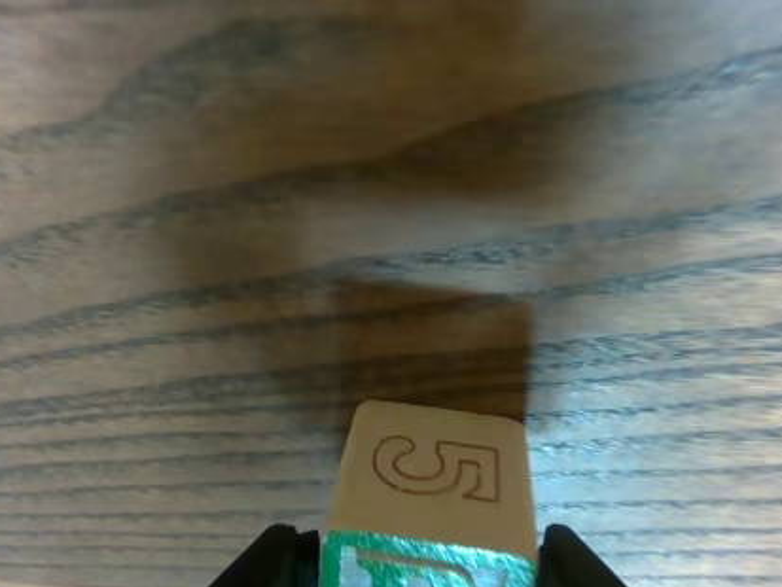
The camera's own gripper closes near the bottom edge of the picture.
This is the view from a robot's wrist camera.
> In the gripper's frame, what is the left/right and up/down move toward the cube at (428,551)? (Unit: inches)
0.2 to the right and 0.4 up
